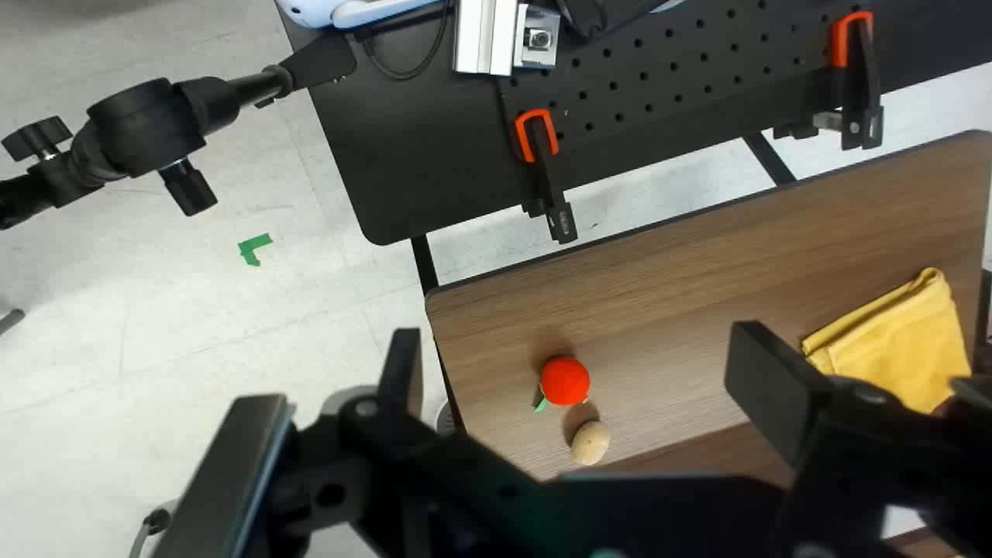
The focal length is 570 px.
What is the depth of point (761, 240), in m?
0.63
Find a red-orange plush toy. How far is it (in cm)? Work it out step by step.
Pixel: (566, 374)
Edges: (540, 382), (588, 391)
Apparent span = √((588 - 540)² + (391 - 382)²) = 49 px
Actual span ≈ 5.5 cm
Depth = focal length · actual span / apparent span = 570 · 5.5 / 49 = 64.0 cm
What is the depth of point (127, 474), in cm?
145.3
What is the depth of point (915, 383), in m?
0.77
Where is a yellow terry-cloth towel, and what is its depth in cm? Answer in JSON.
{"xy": [890, 346], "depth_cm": 73.1}
